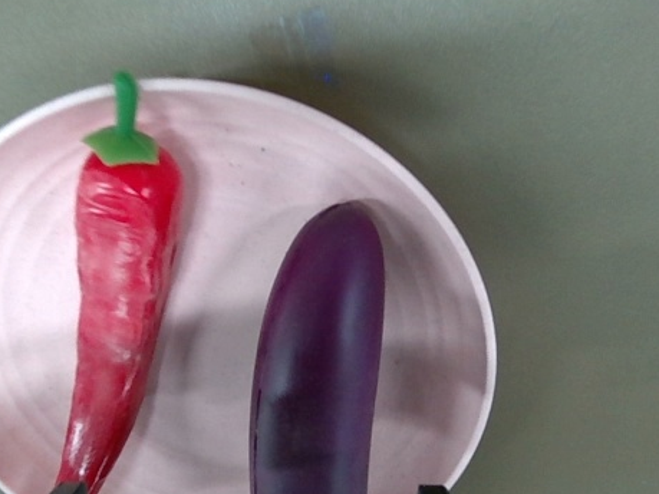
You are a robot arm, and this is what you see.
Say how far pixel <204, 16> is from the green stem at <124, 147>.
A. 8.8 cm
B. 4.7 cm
B. 4.7 cm
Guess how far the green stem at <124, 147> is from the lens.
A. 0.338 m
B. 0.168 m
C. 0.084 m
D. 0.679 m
B. 0.168 m
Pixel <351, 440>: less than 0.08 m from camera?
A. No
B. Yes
A. No
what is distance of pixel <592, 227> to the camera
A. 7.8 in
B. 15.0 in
A. 7.8 in
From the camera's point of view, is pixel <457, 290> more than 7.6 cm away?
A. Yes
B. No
A. Yes
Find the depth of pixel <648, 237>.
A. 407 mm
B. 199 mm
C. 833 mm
B. 199 mm
